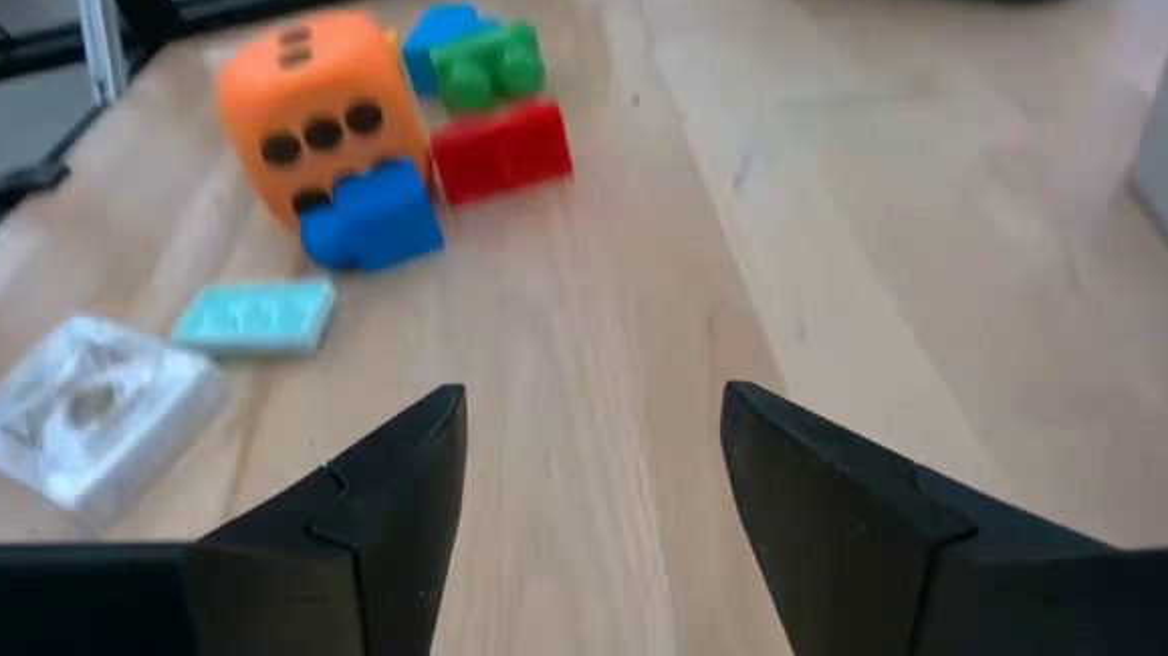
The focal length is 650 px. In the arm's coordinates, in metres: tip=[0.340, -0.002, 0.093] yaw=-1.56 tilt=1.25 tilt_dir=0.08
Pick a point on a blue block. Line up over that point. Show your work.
Blue block: at (368, 233)
Where the gripper would land: (645, 634)
Error right in the picture ≈ -0.095 m
Error up in the picture ≈ 0.163 m
Picture right, in the arm's axes = (cos(yaw), sin(yaw)) = (cos(-1.56), sin(-1.56)) = (0.011, -1.000)
Picture up, in the arm's axes = (-sin(yaw), cos(yaw)) = (1.000, 0.011)
Move = error right * picture right + error up * picture up = -0.095 * (0.011, -1.000) + 0.163 * (1.000, 0.011) = (0.162, 0.097) m
Goal = tip + move = (0.340, -0.002) + (0.162, 0.097) = (0.502, 0.095) m
Distance to move = sqrt(0.162^2 + 0.097^2) = 0.189 m
Lined up before moving (within 0.02 m)? 0.189 >= 0.02, so no
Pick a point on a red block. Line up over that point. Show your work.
Red block: at (501, 152)
Where the gripper would land: (645, 634)
Error right in the picture ≈ -0.037 m
Error up in the picture ≈ 0.208 m
Picture right, in the arm's axes = (cos(yaw), sin(yaw)) = (cos(-1.56), sin(-1.56)) = (0.011, -1.000)
Picture up, in the arm's axes = (-sin(yaw), cos(yaw)) = (1.000, 0.011)
Move = error right * picture right + error up * picture up = -0.037 * (0.011, -1.000) + 0.208 * (1.000, 0.011) = (0.208, 0.039) m
Goal = tip + move = (0.340, -0.002) + (0.208, 0.039) = (0.548, 0.037) m
Distance to move = sqrt(0.208^2 + 0.039^2) = 0.212 m
Lined up before moving (within 0.02 m)? 0.212 >= 0.02, so no
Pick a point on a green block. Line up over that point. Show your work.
Green block: at (489, 67)
Where the gripper would land: (645, 634)
Error right in the picture ≈ -0.045 m
Error up in the picture ≈ 0.304 m
Picture right, in the arm's axes = (cos(yaw), sin(yaw)) = (cos(-1.56), sin(-1.56)) = (0.011, -1.000)
Picture up, in the arm's axes = (-sin(yaw), cos(yaw)) = (1.000, 0.011)
Move = error right * picture right + error up * picture up = -0.045 * (0.011, -1.000) + 0.304 * (1.000, 0.011) = (0.304, 0.048) m
Goal = tip + move = (0.340, -0.002) + (0.304, 0.048) = (0.644, 0.046) m
Distance to move = sqrt(0.304^2 + 0.048^2) = 0.308 m
Lined up before moving (within 0.02 m)? 0.308 >= 0.02, so no
